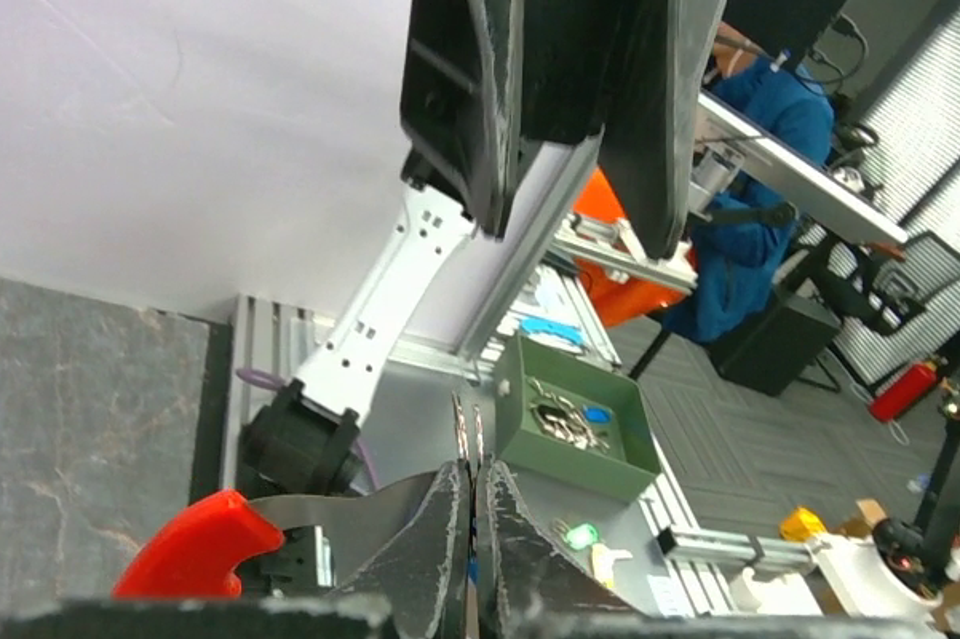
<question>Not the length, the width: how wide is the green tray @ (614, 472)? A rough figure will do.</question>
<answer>22 cm</answer>
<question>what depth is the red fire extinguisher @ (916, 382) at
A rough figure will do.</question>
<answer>363 cm</answer>
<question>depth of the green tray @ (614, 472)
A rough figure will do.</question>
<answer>83 cm</answer>
